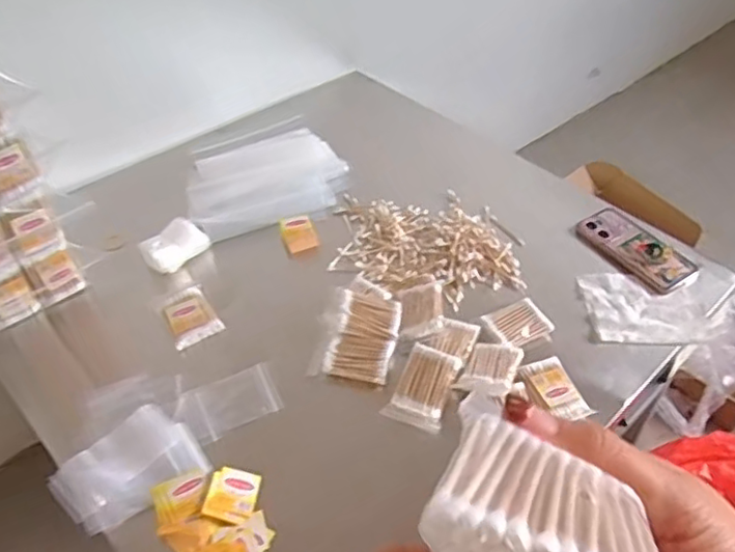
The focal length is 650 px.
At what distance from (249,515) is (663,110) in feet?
6.241

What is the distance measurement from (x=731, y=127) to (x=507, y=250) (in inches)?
55.86

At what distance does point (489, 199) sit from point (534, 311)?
0.289 metres

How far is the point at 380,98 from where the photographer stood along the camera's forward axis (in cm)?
113.0

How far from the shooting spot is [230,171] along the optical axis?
959 mm

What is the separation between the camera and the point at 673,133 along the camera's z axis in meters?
1.957

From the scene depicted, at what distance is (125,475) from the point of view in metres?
0.644

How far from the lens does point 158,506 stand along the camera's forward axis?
627 mm

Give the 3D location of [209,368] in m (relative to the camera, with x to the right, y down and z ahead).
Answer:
(-0.180, 0.106, 0.756)

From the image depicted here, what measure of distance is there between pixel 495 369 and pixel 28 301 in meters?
0.553

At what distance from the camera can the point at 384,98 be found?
113.0cm

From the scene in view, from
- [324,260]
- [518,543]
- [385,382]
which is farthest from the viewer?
[324,260]

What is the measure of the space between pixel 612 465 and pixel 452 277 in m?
0.641

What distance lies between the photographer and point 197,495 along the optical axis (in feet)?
2.055

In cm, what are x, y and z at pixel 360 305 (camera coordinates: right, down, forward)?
(-0.8, 3.5, 76.9)

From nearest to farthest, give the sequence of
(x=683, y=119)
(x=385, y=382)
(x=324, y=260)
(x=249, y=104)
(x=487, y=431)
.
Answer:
(x=487, y=431) → (x=385, y=382) → (x=324, y=260) → (x=249, y=104) → (x=683, y=119)

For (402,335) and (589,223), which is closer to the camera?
(402,335)

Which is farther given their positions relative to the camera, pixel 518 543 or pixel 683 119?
pixel 683 119

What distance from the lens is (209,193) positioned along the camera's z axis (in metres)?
0.924

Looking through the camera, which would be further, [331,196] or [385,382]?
[331,196]

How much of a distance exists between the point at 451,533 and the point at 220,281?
781 millimetres

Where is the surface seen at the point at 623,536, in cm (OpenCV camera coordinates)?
(6.2, 6.3, 15.3)

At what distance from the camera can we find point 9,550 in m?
1.120
